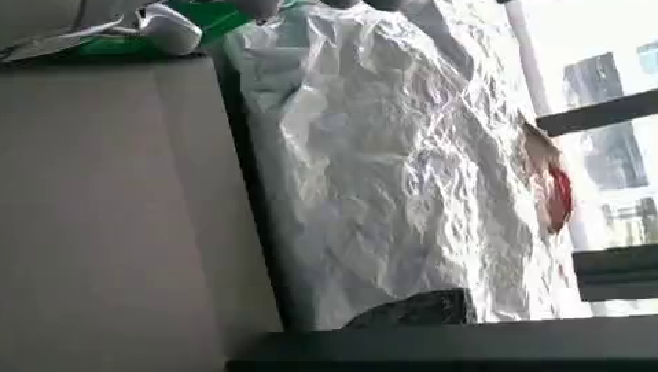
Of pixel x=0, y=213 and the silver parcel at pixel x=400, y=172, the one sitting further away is the silver parcel at pixel x=400, y=172.
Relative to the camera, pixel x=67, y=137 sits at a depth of nine inches.
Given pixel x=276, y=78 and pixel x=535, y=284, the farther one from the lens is pixel x=535, y=284.
